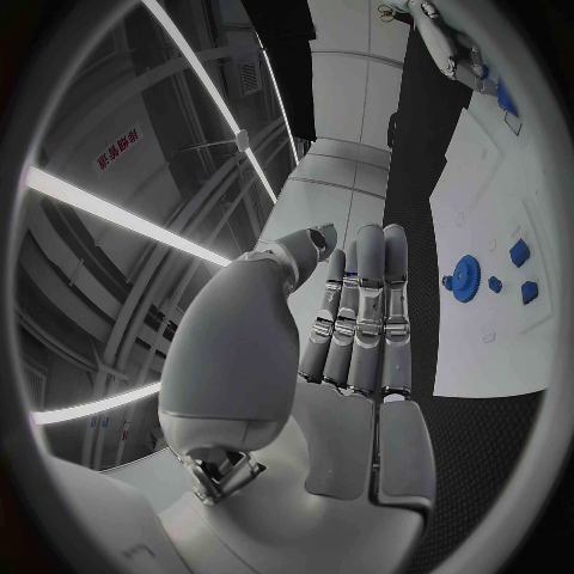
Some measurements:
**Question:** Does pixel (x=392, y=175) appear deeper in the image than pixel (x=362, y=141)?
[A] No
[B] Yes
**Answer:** A

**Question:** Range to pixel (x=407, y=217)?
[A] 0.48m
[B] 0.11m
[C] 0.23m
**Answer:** A

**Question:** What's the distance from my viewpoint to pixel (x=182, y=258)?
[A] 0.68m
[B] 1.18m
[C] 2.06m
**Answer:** C

